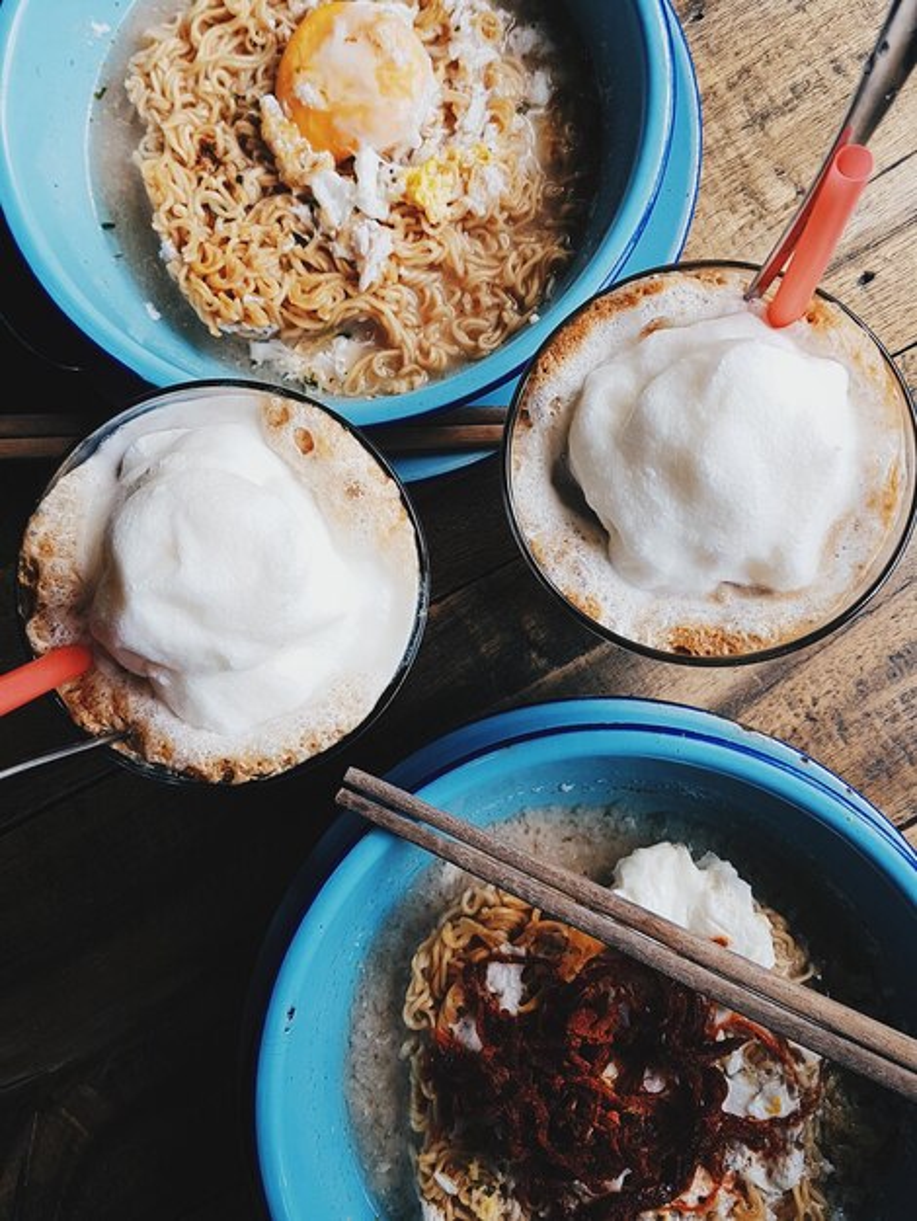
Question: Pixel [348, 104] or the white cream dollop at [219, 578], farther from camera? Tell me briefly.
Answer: For pixel [348, 104] versus the white cream dollop at [219, 578], the deeper object is pixel [348, 104].

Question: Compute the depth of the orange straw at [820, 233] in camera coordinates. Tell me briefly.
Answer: The orange straw at [820, 233] appears at a camera distance of 38 centimetres.

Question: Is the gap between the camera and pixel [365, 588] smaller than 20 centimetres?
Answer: No

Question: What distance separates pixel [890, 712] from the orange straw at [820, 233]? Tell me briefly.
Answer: The Euclidean distance from pixel [890, 712] to the orange straw at [820, 233] measures 17 centimetres.

